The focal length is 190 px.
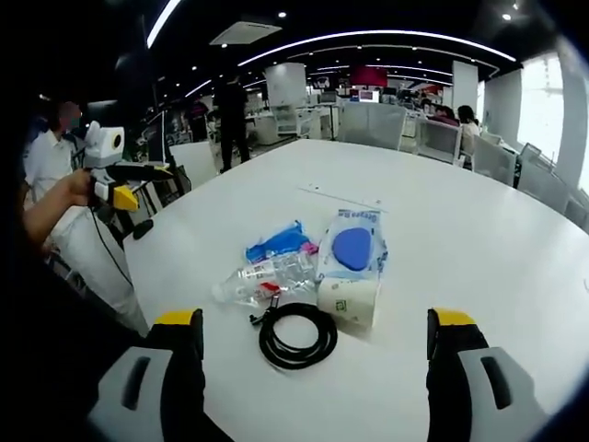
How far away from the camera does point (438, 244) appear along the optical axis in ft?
1.253

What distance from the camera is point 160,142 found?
2.007 feet

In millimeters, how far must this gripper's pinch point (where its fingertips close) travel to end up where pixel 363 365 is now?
177

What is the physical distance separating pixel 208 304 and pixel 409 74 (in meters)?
6.340

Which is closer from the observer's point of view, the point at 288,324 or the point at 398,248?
the point at 288,324

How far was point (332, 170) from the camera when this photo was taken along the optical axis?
73.9cm

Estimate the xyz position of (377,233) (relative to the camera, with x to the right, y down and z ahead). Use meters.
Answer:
(0.143, 0.020, 0.410)

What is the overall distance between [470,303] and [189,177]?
2444 millimetres

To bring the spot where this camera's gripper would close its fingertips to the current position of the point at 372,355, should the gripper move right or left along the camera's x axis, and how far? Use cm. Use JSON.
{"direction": "right", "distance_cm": 7.4}

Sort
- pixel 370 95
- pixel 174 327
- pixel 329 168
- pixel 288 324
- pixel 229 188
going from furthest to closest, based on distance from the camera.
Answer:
pixel 370 95
pixel 329 168
pixel 229 188
pixel 288 324
pixel 174 327

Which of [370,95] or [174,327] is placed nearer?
[174,327]

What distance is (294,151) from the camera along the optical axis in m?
1.001

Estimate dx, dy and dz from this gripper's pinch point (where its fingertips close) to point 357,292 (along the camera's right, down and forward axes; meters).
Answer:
(0.048, 0.033, 0.112)

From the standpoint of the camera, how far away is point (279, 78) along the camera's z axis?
4.196 meters

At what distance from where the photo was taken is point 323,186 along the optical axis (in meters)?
0.635

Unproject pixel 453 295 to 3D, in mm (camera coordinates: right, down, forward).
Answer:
(262, 132, 276)

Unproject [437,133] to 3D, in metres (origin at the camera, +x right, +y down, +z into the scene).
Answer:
(1.229, -0.889, 1.471)

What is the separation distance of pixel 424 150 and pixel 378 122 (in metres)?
0.897

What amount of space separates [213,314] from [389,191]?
0.583 metres

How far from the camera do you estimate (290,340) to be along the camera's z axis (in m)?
0.254

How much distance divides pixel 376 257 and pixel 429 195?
360 mm

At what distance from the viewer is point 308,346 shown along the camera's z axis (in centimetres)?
24.4

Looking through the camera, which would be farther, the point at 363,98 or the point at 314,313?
the point at 363,98

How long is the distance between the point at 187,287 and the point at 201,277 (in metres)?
0.040

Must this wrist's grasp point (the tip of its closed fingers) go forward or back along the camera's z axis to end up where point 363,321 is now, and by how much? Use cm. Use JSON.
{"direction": "forward", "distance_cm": 10.3}

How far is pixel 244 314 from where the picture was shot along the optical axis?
0.291 metres

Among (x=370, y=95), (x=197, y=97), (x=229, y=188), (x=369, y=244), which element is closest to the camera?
(x=369, y=244)
